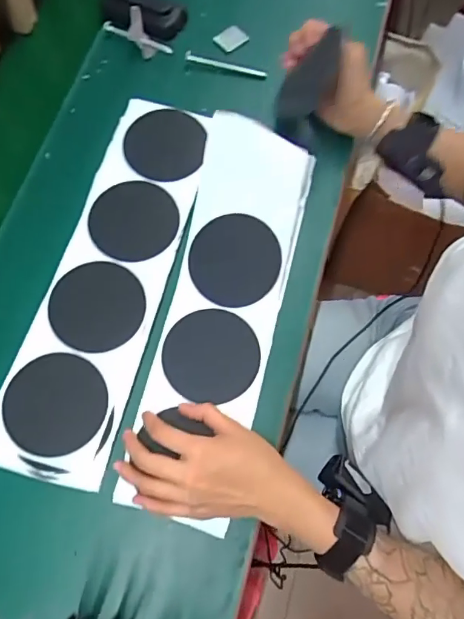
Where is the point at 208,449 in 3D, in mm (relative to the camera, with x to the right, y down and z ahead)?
(-20, 115, 397)

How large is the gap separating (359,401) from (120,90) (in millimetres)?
472

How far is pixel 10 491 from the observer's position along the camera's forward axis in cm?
43.9

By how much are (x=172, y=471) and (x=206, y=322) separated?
0.150 m

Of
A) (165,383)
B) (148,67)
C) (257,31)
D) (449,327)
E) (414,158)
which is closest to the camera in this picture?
(449,327)

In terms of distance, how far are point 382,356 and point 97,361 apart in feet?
0.987

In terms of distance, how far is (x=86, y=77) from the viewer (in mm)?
601

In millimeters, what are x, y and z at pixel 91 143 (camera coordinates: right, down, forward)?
(-171, -202, 585)

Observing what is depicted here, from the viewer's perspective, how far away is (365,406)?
50.6 cm

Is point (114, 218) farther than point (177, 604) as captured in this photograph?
Yes

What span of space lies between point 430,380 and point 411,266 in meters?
0.806

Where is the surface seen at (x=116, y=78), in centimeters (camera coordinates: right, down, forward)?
(-14.7, -29.2, 60.9)

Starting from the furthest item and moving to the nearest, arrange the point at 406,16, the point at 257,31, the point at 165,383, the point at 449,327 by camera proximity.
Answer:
the point at 406,16
the point at 257,31
the point at 165,383
the point at 449,327

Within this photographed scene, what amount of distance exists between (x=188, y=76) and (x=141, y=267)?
10.61 inches

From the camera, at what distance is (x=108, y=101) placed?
23.62 inches

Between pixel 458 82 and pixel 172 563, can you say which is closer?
pixel 172 563

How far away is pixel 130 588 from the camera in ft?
1.333

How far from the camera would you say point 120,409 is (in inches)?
17.76

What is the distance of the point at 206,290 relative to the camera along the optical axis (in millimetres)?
490

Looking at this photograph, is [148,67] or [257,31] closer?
[148,67]

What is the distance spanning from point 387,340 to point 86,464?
0.338m

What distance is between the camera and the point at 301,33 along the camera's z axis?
52.5 cm

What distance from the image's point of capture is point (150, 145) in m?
0.525
